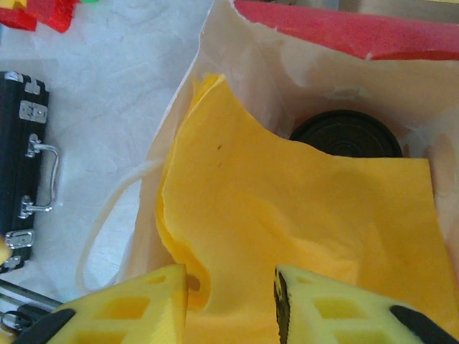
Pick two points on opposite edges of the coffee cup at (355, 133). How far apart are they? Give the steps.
Actual size ≈ 7.0 cm
Edges: (296, 128), (395, 137)
Size in pixels = √((395 - 296)² + (137 - 128)²) = 99 px
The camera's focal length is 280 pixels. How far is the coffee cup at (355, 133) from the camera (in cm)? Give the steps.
Depth = focal length × actual size / size in pixels = 280 × 7.0 / 99 = 19.8 cm
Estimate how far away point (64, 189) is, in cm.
44.3
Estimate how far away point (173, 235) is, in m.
0.103
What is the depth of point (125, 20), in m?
0.419
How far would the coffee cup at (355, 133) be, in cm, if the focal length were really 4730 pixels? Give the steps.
Depth = focal length × actual size / size in pixels = 4730 × 7.0 / 99 = 334.4 cm
